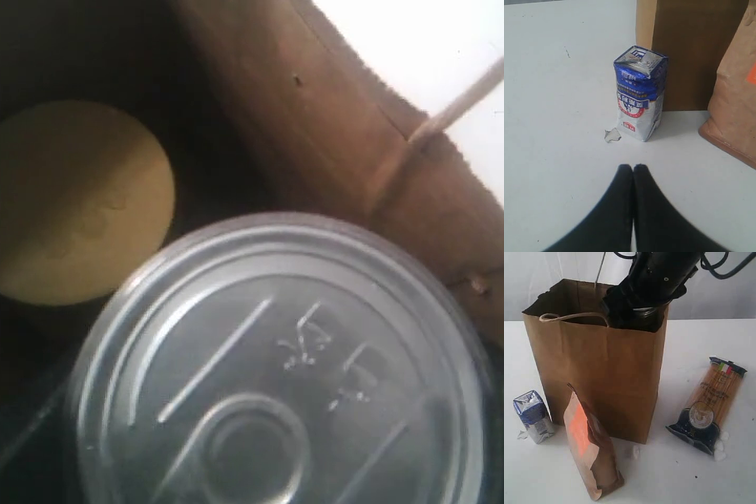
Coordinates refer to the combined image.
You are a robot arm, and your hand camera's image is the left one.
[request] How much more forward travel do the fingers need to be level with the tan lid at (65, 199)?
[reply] 10.1 cm or so.
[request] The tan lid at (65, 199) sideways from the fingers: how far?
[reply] Around 8.3 cm left.
